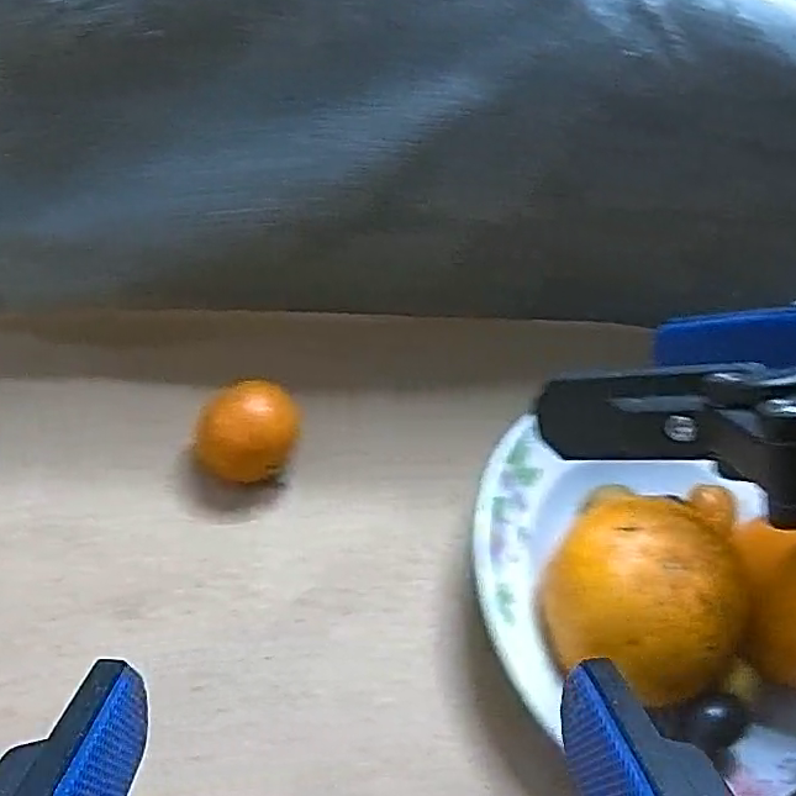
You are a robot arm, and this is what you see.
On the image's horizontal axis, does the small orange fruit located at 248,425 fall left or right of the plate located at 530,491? left
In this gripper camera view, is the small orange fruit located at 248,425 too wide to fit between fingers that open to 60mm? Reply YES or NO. NO
